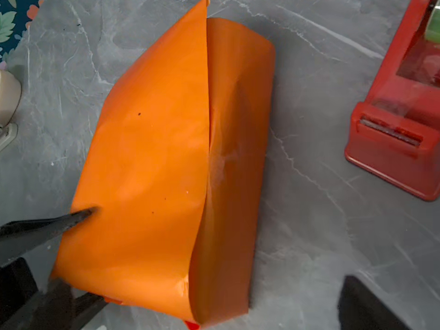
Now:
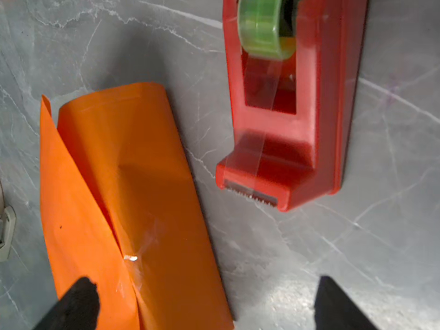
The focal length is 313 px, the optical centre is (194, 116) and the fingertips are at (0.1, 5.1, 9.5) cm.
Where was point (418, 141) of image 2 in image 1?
out of view
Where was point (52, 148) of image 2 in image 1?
[185, 37]
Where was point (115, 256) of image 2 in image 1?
[198, 150]
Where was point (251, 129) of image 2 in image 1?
[393, 97]
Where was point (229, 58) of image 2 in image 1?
[400, 33]
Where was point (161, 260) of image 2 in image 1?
[233, 184]
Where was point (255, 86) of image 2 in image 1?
[405, 72]
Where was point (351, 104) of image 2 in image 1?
out of view
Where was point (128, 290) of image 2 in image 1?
[198, 185]
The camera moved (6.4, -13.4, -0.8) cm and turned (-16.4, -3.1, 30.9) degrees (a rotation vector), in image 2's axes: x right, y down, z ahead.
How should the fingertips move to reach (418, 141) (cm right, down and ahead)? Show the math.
In image 1: out of view, so can't triangulate
Depth by eye ≈ 17.0 cm
Right of the camera = (x − centre x) × depth / focal length = (418 − 194) × 17.0 / 313 = 12.2 cm
Down from the camera = (y − centre y) × depth / focal length = (141 − 116) × 17.0 / 313 = 1.4 cm
From the fingertips = (right, down, depth) − fingertips = (12.2, 1.4, 17.0) − (0.1, 5.1, 9.5) = (12.1, -3.7, 7.5) cm
Between the fingers? no
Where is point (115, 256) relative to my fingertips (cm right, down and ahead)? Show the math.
In image 1: (198, 150)
Lens distortion: small
Corrected for the turn = (198, 150) rotated by (16.4, 3.1, -30.9) degrees = (208, 52)
Shift in y = 52 − 256 = -204 px
Pixels from centre = 52 − 116 = -64 px
Depth = (focal length × move down − pixels from centre × move ahead) / shift = (313 × (-13.4) − (-64) × (-0.8)) / (-204) = (-4194.2 − 51.2) / (-204) = -4245.4 / (-204) = 20.8 cm
Right of the camera ≈ -5.3 cm
Down from the camera ≈ 8.8 cm
From the fingertips = (right, down, depth) − fingertips = (-5.3, 8.8, 20.8) − (0.1, 5.1, 9.5) = (-5.4, 3.7, 11.3) cm
Between the fingers? no
